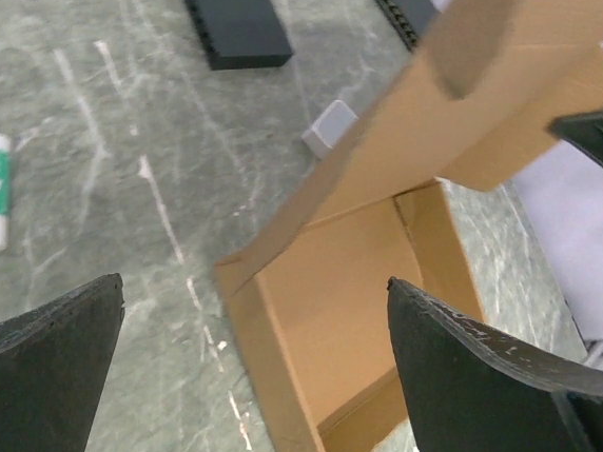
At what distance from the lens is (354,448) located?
0.39 metres

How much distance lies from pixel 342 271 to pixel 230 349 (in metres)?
0.15

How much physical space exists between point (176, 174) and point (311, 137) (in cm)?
16.5

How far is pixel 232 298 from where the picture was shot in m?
0.36

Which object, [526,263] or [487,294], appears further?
[526,263]

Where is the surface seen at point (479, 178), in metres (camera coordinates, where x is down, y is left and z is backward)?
(-0.048, -0.181, -0.477)

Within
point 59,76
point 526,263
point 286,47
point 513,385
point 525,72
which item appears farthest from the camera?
point 526,263

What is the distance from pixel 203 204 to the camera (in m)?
0.41

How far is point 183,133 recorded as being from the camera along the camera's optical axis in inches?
16.50

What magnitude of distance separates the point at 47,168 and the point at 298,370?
27.1cm

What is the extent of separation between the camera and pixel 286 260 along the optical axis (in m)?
0.44

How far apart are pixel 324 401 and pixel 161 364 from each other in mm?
159

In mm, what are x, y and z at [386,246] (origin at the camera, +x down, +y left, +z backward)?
(23, -96, -527)

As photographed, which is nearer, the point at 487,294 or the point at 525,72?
the point at 525,72

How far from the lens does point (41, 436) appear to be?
93 millimetres

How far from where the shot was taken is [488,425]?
8.1 cm

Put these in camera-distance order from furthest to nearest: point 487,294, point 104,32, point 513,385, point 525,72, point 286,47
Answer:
point 487,294, point 286,47, point 104,32, point 525,72, point 513,385

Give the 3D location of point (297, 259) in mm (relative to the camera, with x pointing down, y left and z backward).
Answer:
(33, 4, -446)

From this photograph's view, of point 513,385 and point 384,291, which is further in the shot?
point 384,291

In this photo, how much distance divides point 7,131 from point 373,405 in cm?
39.4

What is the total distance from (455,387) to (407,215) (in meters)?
0.45

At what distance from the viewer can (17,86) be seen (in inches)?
13.42

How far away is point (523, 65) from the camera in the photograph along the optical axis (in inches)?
12.32
